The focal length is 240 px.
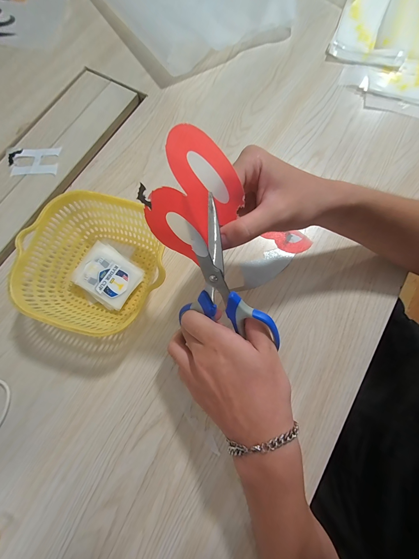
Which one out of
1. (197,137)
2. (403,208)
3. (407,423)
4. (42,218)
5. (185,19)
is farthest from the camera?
(185,19)

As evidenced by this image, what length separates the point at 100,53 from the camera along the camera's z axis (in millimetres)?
475

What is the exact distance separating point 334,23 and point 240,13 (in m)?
0.196

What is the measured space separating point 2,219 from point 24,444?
337mm

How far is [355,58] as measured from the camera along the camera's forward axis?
0.445 metres

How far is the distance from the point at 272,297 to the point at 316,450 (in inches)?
7.44

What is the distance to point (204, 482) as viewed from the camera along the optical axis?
0.897 feet

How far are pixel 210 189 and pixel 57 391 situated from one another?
1.044 ft

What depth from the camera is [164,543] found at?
0.260 metres

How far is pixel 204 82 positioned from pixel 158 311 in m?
0.434

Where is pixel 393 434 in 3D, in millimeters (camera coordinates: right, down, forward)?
(281, 236, 360)

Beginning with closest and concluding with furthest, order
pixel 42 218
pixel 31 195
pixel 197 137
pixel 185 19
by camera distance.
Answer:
pixel 197 137
pixel 42 218
pixel 31 195
pixel 185 19

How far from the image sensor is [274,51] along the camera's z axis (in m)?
0.457

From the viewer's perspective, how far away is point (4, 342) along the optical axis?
331mm

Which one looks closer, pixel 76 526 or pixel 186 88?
pixel 76 526

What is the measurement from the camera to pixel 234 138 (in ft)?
1.332

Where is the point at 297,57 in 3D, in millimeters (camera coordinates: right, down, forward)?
(170, -429, 456)

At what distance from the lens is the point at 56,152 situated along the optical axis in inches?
16.44

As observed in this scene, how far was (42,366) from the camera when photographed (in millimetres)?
317

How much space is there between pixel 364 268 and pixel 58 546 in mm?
504

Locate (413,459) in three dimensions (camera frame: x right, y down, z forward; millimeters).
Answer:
(295, 259, 340)

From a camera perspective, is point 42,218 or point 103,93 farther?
point 103,93

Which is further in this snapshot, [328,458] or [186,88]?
[186,88]
